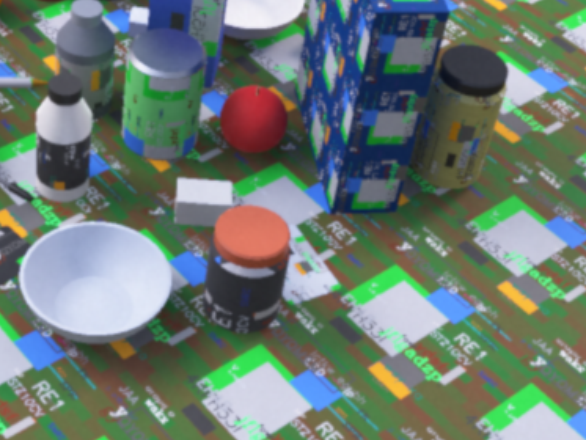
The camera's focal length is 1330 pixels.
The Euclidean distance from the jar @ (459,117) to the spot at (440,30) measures 0.4 ft.
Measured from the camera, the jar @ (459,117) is 4.1 ft away.
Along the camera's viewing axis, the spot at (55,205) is 4.0 ft out.
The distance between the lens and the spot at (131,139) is 4.2 ft.
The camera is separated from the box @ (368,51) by 3.7 ft.
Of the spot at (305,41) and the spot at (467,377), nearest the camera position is the spot at (467,377).
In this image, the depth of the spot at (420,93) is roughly 3.8 ft.
